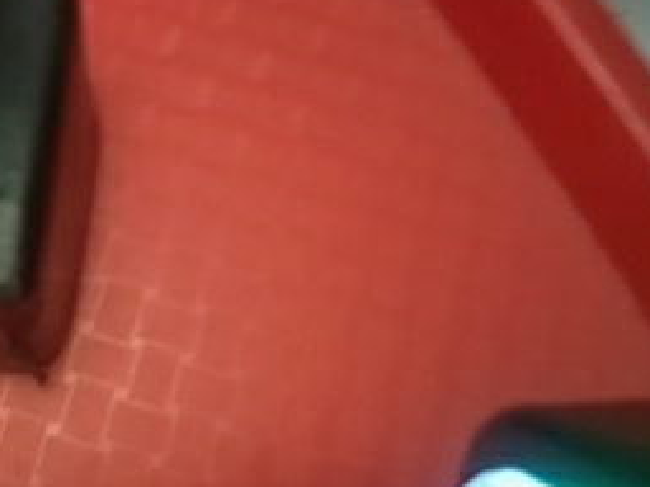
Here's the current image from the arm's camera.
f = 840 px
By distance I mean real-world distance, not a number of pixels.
spatial distance point (521, 31) to point (138, 254): 7 cm.
spatial distance point (481, 166) to point (250, 265): 4 cm.
spatial distance point (356, 8) to point (29, 462): 10 cm.
nearest to cam (point (356, 8)|point (138, 254)): Point (138, 254).
further back: point (29, 462) or point (547, 34): Point (547, 34).
point (481, 166) depth from viewpoint: 15 cm.
